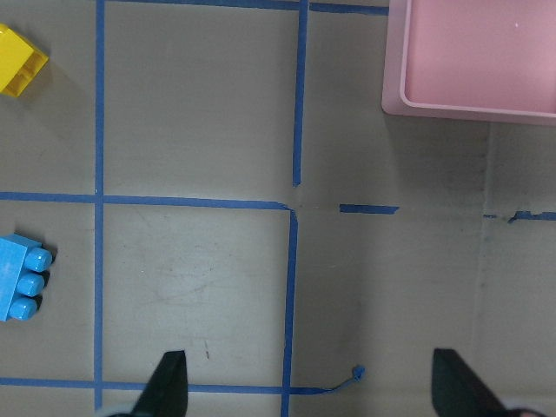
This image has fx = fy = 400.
estimated depth of the surface at (234, 332) = 20.2 inches
the surface at (465, 65) distance to camera = 19.0 inches
the surface at (210, 148) depth estimate = 19.4 inches
range the surface at (234, 332) to the surface at (465, 65) = 17.0 inches
the surface at (511, 69) z distance from camera = 19.1 inches
